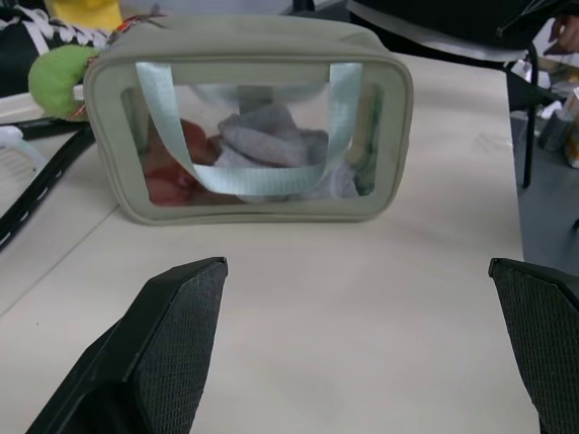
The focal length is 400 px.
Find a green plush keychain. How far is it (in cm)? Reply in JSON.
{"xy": [57, 70], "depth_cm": 27.5}
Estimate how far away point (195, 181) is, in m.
0.348
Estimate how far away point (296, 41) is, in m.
0.296
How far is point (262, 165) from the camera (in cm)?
34.0
